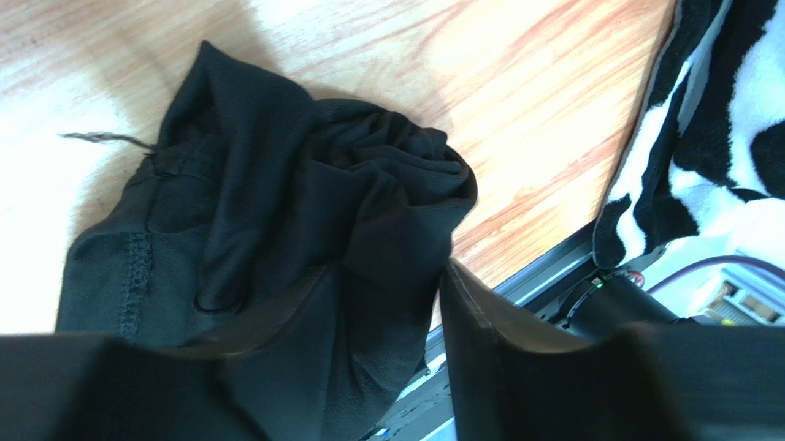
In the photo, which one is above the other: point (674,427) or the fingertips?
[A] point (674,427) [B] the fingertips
B
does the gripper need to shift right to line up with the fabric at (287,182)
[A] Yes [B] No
B
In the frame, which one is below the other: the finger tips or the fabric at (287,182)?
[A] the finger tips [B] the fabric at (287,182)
A
